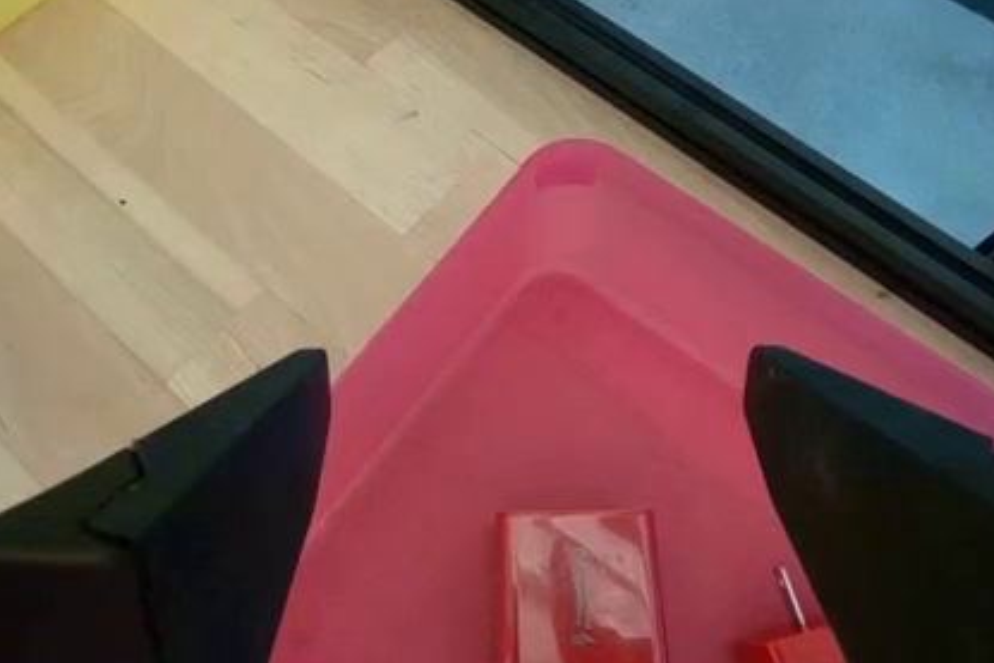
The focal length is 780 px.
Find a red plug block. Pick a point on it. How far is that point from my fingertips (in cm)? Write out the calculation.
Where the fingertips would meet: pixel (551, 385), depth ≈ 10.9 cm
Red plug block: pixel (583, 621), depth ≈ 20.7 cm
Ahead = object depth - fingertip depth = 20.7 - 10.9 = 9.8 cm
Right of the fingertips ≈ 1.8 cm
Down from the fingertips ≈ 8.0 cm
Total distance = √(ahead² + right² + down²) = √(9.8² + 1.8² + 8.0²) = 12.8 cm
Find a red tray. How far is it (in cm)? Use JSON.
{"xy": [540, 388], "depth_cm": 26.4}
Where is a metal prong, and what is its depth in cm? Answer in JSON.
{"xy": [784, 580], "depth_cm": 23.8}
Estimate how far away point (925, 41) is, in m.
1.156
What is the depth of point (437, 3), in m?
0.337
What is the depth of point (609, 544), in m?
0.215
